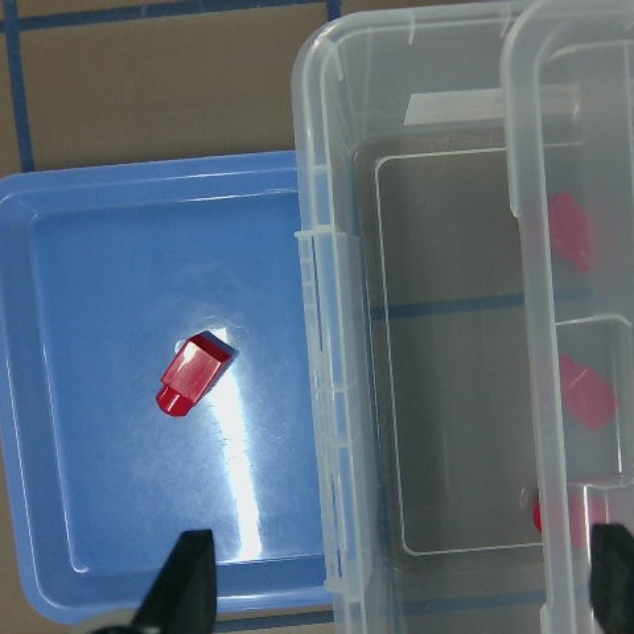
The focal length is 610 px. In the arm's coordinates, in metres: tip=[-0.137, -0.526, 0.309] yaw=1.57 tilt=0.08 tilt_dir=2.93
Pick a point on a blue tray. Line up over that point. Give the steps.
Blue tray: at (69, 502)
Where the gripper would land: (365, 384)
Error right in the picture: about -0.231 m
Error up in the picture: about -0.090 m
Picture right, in the arm's axes = (cos(yaw), sin(yaw)) = (cos(1.57), sin(1.57)) = (0.001, 1.000)
Picture up, in the arm's axes = (-sin(yaw), cos(yaw)) = (-1.000, 0.001)
Move = error right * picture right + error up * picture up = -0.231 * (0.001, 1.000) + (-0.090) * (-1.000, 0.001) = (0.090, -0.231) m
New position = tip + move = (-0.137, -0.526) + (0.090, -0.231) = (-0.047, -0.757) m
Length of the move = sqrt(0.090^2 + (-0.231)^2) = 0.248 m
Lined up before moving (within 0.02 m)? 0.248 >= 0.02, so no
